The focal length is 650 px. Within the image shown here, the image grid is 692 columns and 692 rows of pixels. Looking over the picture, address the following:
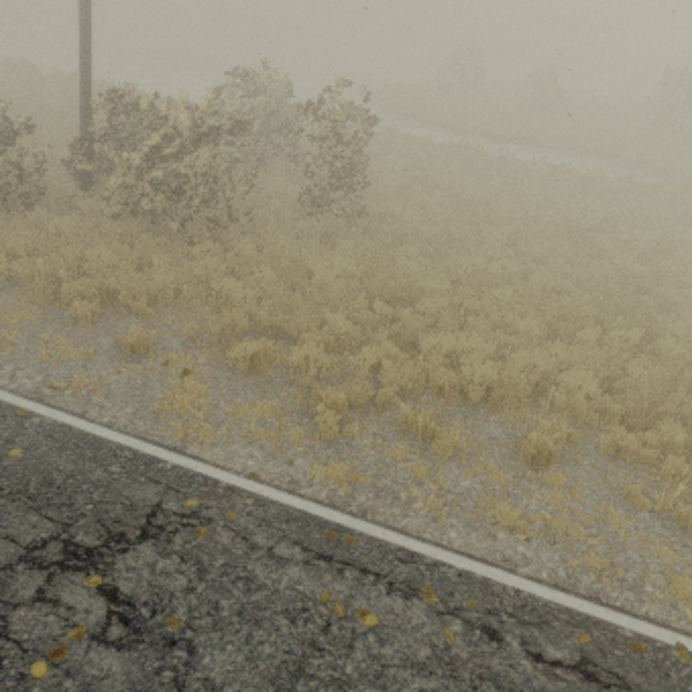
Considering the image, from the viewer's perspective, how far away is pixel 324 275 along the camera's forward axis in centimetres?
1243

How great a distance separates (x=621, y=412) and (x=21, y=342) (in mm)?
8765

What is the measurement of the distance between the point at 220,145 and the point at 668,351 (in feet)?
32.8

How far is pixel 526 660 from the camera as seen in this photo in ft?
17.8

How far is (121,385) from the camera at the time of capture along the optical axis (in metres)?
8.96

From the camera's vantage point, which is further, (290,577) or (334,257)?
(334,257)

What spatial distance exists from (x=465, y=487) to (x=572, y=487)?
1356mm

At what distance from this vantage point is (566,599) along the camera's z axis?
6092 millimetres

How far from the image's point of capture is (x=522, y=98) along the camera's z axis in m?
32.1

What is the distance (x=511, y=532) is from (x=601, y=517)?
111cm

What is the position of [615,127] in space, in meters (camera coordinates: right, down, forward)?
(12.29, -9.90, 29.53)

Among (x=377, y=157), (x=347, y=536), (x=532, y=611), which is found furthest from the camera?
(x=377, y=157)

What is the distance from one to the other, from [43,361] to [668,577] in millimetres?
8386

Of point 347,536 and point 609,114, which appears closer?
point 347,536

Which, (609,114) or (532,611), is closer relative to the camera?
(532,611)

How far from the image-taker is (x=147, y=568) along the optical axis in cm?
595

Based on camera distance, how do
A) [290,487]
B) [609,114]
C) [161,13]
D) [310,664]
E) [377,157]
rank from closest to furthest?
1. [310,664]
2. [290,487]
3. [377,157]
4. [609,114]
5. [161,13]

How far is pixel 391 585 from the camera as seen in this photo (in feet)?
19.8

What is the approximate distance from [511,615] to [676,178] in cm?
2331

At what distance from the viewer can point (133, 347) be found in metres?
9.62

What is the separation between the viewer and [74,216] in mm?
13961
